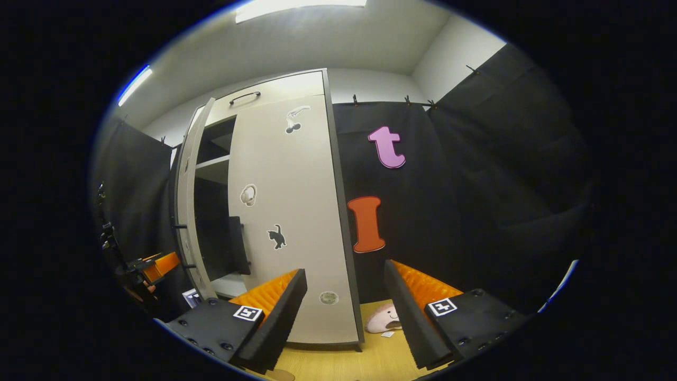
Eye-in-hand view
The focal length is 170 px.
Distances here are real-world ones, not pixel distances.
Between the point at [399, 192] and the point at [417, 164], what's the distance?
22.0 cm
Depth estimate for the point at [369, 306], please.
65.8 cm
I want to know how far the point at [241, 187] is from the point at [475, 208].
104.0 cm
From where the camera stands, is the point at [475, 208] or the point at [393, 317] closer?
the point at [393, 317]
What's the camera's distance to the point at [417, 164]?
85.6 cm
